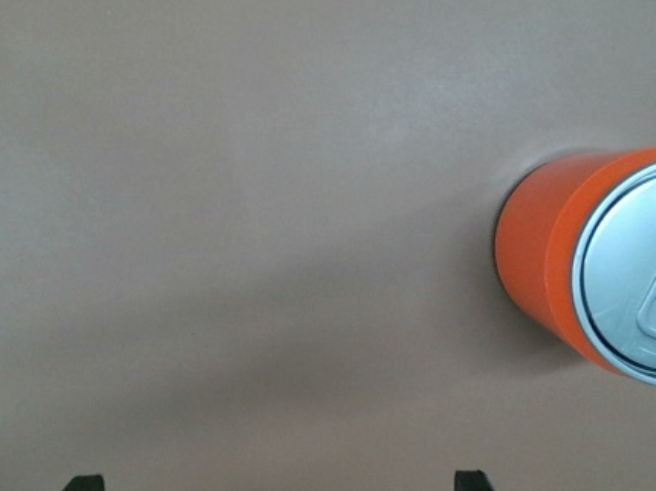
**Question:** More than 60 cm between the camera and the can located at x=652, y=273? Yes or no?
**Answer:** no

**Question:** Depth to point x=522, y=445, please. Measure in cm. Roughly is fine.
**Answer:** 65 cm

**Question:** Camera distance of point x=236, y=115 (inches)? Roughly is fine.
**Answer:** 24 in

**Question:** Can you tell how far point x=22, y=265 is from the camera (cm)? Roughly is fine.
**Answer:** 65 cm

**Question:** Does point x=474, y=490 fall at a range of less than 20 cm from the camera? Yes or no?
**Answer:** yes

